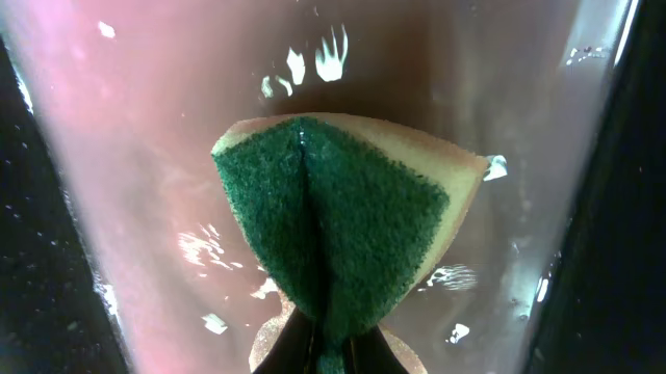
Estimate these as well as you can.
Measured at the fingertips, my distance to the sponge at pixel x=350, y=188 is 4 centimetres.
